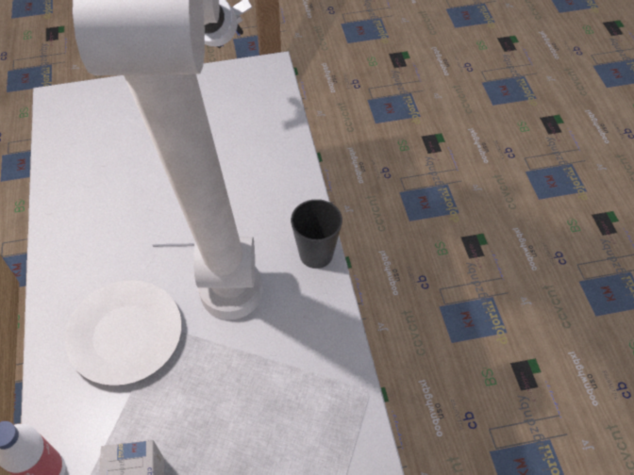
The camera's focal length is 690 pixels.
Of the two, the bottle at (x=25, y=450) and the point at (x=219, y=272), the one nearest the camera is the bottle at (x=25, y=450).
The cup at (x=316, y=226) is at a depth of 44 inches.
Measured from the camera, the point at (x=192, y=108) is 24 inches away.
